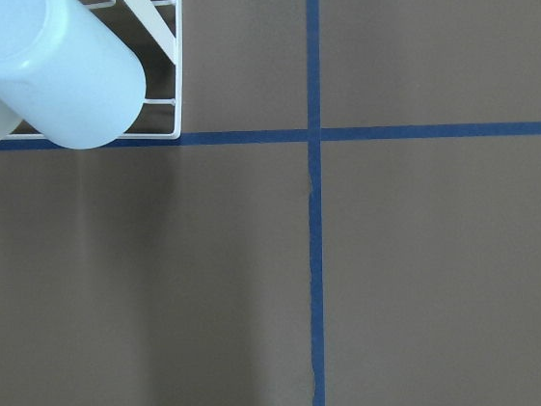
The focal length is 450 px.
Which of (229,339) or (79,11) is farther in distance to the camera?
(229,339)

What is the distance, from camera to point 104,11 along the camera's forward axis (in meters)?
0.35

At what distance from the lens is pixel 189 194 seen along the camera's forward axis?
1.151 feet

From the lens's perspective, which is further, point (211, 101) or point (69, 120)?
point (211, 101)

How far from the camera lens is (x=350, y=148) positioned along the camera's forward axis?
0.34m

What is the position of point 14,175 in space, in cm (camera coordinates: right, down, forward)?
(-20.8, -2.2, 35.9)

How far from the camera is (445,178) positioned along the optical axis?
34.1 cm

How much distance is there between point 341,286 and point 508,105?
186mm

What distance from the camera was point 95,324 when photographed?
0.35 meters

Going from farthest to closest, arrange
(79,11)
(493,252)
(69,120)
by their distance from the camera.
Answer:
(493,252) → (69,120) → (79,11)

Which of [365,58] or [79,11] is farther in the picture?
[365,58]

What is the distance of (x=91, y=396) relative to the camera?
0.35 m

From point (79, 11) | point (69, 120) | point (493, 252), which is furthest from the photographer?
point (493, 252)

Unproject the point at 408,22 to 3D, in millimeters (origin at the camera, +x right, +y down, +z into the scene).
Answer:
(106, -139, 345)

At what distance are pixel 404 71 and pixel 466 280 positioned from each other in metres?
0.17

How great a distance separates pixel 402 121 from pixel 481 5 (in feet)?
0.35

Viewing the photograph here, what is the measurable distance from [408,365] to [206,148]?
8.96 inches

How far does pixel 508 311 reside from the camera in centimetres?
33.7

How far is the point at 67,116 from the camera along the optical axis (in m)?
0.23

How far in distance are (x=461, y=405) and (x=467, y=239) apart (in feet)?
0.41

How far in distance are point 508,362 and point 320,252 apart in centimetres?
16.2

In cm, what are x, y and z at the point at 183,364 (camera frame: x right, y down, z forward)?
(-6.8, 12.7, 34.8)

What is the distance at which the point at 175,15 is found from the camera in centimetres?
35.2
